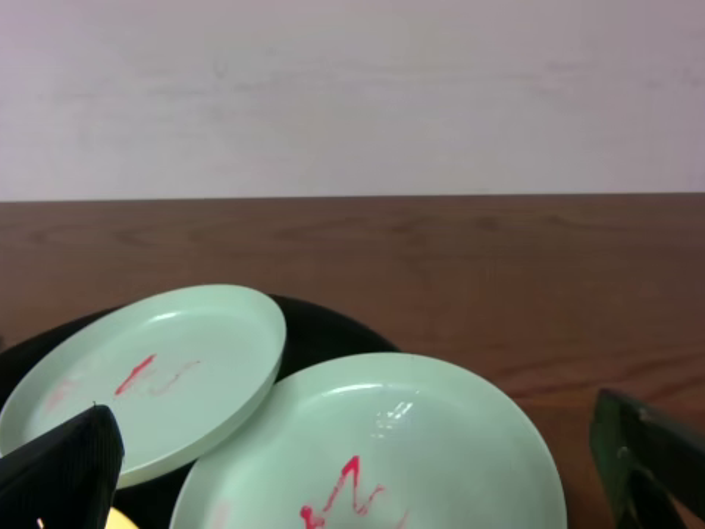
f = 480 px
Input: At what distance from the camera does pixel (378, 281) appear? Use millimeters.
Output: 437
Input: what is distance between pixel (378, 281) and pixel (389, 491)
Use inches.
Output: 8.7
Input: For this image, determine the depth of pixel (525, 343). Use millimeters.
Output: 360
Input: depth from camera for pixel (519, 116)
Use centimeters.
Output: 54.2
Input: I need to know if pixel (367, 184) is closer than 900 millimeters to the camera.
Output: Yes.
